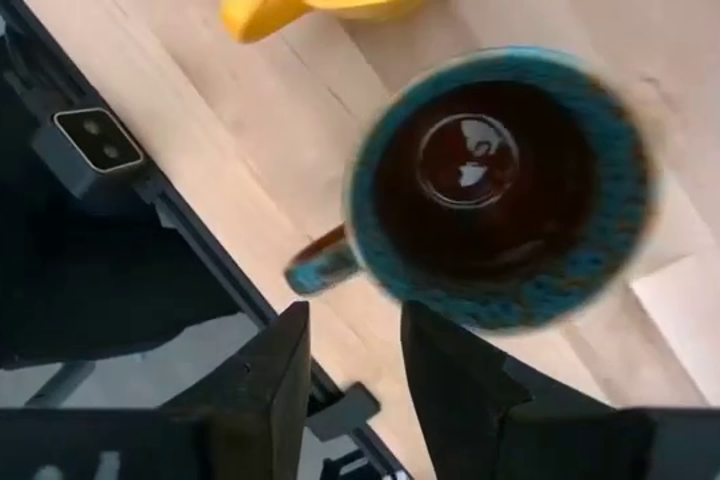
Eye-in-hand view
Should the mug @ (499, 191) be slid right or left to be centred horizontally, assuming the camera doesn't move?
Left.
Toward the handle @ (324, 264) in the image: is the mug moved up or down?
Down.
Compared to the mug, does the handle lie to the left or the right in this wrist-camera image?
Left.
